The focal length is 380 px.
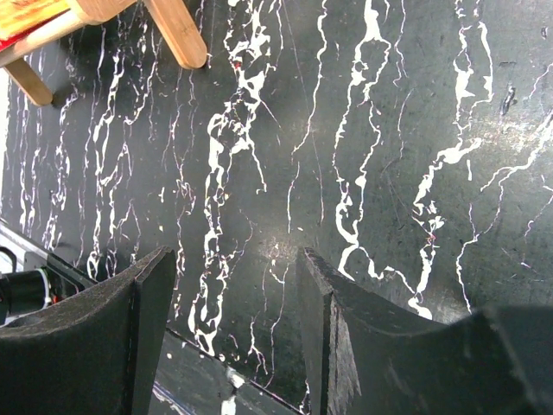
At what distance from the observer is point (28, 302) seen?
1.614ft

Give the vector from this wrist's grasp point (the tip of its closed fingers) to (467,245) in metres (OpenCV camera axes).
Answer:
(0.123, 0.002, 0.066)

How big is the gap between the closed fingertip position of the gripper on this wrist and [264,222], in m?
0.151

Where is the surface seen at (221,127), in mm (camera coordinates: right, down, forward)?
(-49, -70, 328)

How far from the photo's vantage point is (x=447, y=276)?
0.721 ft

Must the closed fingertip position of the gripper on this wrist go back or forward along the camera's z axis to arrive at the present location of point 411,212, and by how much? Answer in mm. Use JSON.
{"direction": "forward", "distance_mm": 84}

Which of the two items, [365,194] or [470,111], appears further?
[365,194]

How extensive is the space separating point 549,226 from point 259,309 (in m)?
0.199

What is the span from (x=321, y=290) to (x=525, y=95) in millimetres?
173

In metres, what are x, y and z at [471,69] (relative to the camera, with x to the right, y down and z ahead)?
(0.107, -0.076, 0.213)

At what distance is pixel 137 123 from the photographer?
405mm

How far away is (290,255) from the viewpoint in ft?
0.931

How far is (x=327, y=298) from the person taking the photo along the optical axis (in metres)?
0.091

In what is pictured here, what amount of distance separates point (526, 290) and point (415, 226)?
0.063 meters

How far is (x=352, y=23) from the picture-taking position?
255 mm

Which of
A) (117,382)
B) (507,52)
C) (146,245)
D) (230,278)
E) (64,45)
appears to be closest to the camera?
(117,382)

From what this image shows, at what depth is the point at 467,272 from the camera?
0.701 ft

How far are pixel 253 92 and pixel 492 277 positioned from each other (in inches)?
8.36

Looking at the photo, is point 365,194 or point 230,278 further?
point 230,278

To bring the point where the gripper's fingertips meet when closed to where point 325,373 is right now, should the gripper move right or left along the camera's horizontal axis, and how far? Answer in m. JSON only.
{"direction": "right", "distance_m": 0.030}

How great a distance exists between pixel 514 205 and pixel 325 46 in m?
0.158

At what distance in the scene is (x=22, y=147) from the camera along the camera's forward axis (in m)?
0.613

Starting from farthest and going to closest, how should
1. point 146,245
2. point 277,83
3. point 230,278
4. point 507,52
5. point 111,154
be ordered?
point 111,154, point 146,245, point 230,278, point 277,83, point 507,52

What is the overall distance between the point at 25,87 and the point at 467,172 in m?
0.574

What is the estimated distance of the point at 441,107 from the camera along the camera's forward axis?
0.222 metres

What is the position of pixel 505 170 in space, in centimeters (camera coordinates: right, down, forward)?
(12.0, -1.9, 20.4)

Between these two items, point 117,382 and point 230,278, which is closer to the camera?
point 117,382
